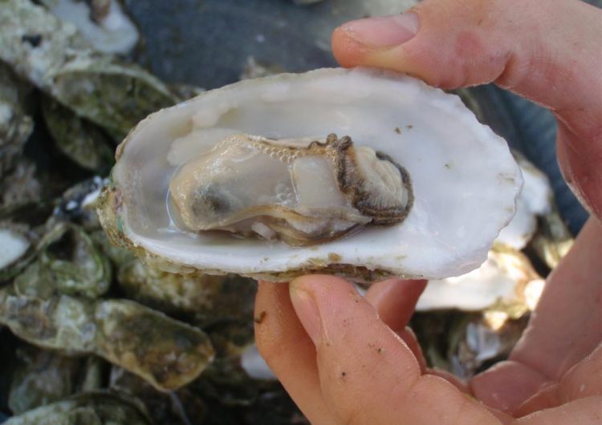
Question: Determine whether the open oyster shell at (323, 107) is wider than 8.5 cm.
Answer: No

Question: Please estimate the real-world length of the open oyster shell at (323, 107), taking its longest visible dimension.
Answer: 8.2 cm

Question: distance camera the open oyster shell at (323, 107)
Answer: 18.4 cm

